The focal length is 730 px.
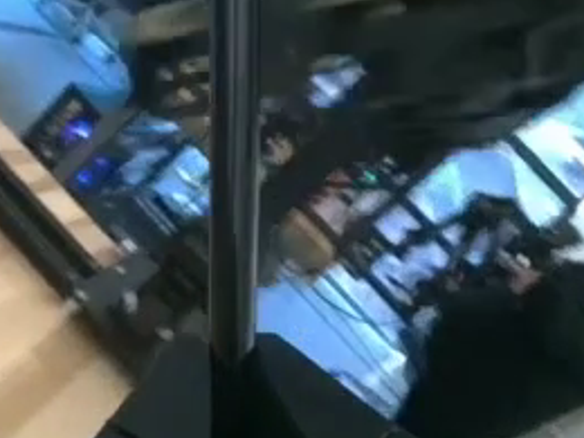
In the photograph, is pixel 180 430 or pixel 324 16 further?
pixel 324 16

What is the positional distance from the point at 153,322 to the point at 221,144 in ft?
1.890

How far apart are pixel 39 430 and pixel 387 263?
7.606ft

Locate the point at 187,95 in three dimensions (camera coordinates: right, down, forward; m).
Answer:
(-0.033, -0.038, 0.224)

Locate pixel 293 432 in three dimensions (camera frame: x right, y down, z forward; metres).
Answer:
(0.000, 0.022, 0.076)

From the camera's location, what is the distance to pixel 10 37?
12.445ft

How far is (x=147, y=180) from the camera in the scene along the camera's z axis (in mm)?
2948

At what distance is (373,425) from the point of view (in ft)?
0.255

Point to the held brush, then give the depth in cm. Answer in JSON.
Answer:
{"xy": [232, 88], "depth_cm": 10.0}

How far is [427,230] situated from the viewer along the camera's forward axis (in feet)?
9.060

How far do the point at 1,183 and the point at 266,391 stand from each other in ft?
2.190

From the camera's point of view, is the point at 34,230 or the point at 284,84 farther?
the point at 34,230

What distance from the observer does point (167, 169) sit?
2956mm

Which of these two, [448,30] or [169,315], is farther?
[169,315]

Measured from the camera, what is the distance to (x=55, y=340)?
59.4cm

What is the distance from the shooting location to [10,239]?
2.140 ft

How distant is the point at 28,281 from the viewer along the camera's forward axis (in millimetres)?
624
